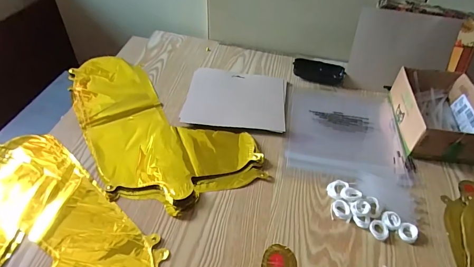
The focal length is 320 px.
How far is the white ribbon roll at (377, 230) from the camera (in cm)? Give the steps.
Opposite edges: (372, 220), (386, 239)
Physical size ≈ 3.3 cm
Size in pixels = √((386 - 372)² + (239 - 220)²) = 24 px
Depth = focal length × physical size / size in pixels = 320 × 3.3 / 24 = 44.0 cm
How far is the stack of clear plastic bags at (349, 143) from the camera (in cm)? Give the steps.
Opposite edges: (287, 143), (414, 165)
Physical size ≈ 24.3 cm
Size in pixels = √((414 - 287)² + (165 - 143)²) = 129 px
Depth = focal length × physical size / size in pixels = 320 × 24.3 / 129 = 60.3 cm
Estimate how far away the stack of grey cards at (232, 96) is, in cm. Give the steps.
Opposite edges: (186, 96), (285, 107)
Physical size ≈ 19.9 cm
Size in pixels = √((285 - 186)² + (107 - 96)²) = 100 px
Depth = focal length × physical size / size in pixels = 320 × 19.9 / 100 = 63.7 cm
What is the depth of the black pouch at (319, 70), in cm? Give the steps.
Opposite edges: (292, 63), (345, 74)
Physical size ≈ 12.0 cm
Size in pixels = √((345 - 292)² + (74 - 63)²) = 54 px
Depth = focal length × physical size / size in pixels = 320 × 12.0 / 54 = 71.1 cm
